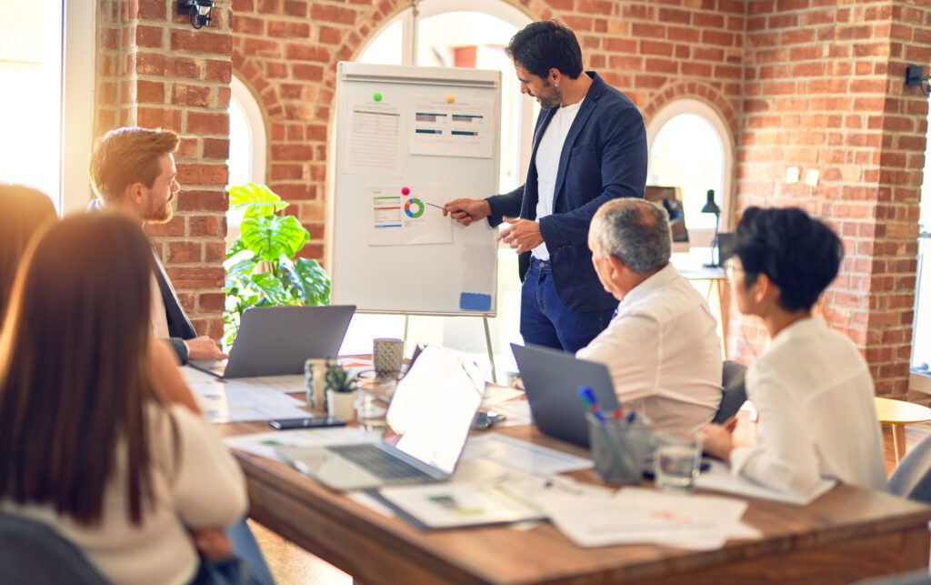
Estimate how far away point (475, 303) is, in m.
4.277
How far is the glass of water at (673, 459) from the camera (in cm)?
180.0
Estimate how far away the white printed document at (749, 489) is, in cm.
184.0
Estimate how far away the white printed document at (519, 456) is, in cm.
202.7
